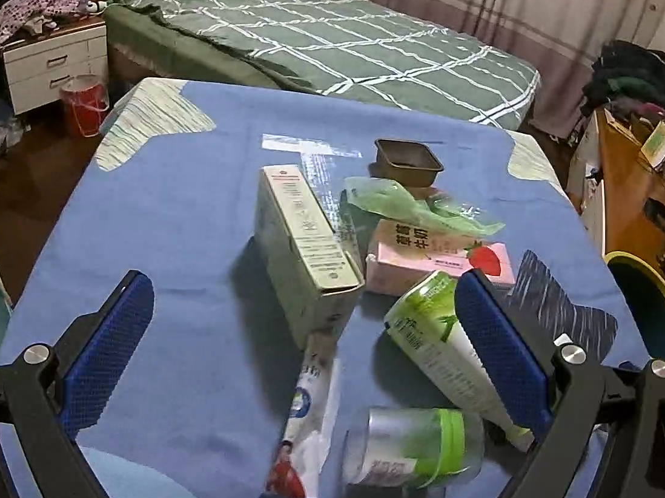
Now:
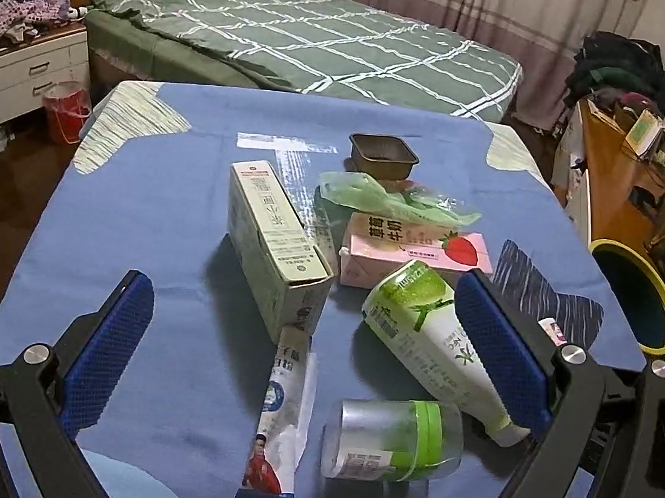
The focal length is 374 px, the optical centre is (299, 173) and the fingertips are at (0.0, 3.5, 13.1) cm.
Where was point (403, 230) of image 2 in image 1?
[429, 238]
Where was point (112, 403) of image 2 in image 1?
[123, 404]
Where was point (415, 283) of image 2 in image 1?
[440, 294]
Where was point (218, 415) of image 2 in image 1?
[240, 419]
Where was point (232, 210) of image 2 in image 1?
[260, 213]
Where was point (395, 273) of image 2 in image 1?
[422, 283]
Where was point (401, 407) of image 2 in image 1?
[424, 415]
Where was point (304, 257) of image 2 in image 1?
[336, 264]
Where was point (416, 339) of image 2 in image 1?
[443, 349]
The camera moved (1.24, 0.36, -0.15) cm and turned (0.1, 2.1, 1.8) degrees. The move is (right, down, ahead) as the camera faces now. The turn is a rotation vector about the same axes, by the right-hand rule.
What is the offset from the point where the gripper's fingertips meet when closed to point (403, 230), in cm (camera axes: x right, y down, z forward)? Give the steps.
Match in image 1: (429, 238)
Lens distortion: too large to triangulate
Estimated depth ≈ 30.5 cm
Right of the camera ≈ 8.8 cm
Down from the camera ≈ 4.8 cm
From the fingertips = (right, down, depth) − fingertips = (8.8, 4.8, 30.5) − (0.0, 3.5, 13.1) = (8.8, 1.3, 17.4) cm
If I closed now, would that point be between the fingertips? no
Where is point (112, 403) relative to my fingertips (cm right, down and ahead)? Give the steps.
Match in image 1: (123, 404)
Lens distortion: too large to triangulate
Estimated depth ≈ 18.4 cm
Right of the camera ≈ -12.0 cm
Down from the camera ≈ 14.8 cm
From the fingertips = (right, down, depth) − fingertips = (-12.0, 14.8, 18.4) − (0.0, 3.5, 13.1) = (-12.0, 11.3, 5.3) cm
If I closed now, would that point be between the fingertips? no
